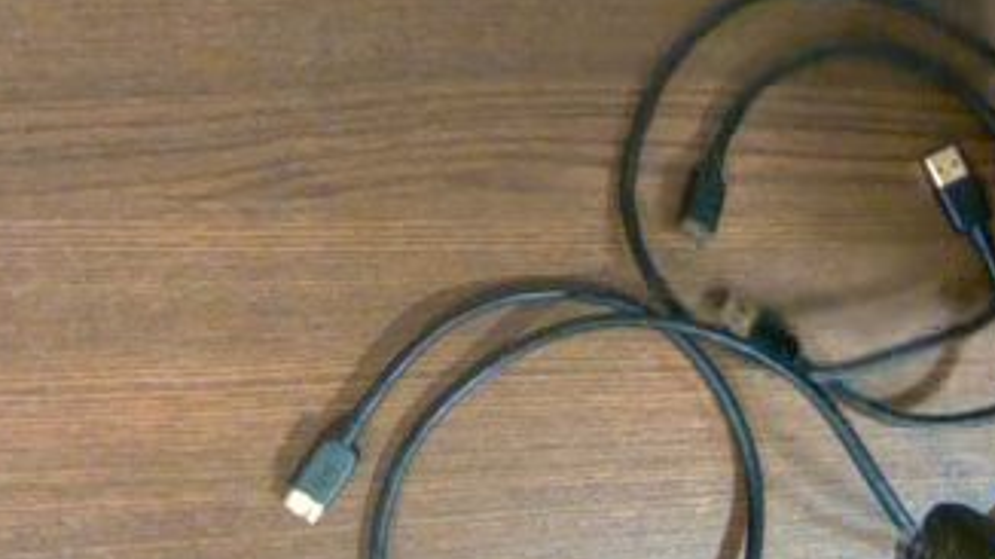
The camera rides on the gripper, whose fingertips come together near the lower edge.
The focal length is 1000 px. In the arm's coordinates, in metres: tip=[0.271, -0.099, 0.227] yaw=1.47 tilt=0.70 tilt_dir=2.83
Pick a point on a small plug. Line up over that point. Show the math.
Small plug: at (325, 468)
Going straight down, the gripper lands at: (322, 461)
Error right in the image: about 0.001 m
Error up in the image: about -0.003 m
Image right, in the arm's axes = (cos(yaw), sin(yaw)) = (cos(1.47), sin(1.47)) = (0.101, 0.995)
Image up, in the arm's axes = (-sin(yaw), cos(yaw)) = (-0.995, 0.101)
Move = error right * image right + error up * image up = 0.001 * (0.101, 0.995) + (-0.003) * (-0.995, 0.101) = (0.003, 0.001) m
Goal = tip + move = (0.271, -0.099) + (0.003, 0.001) = (0.274, -0.098) m
Length of the move = sqrt(0.003^2 + 0.001^2) = 0.003 m
Lined up already (within 0.02 m)? 0.003 < 0.02, so yes
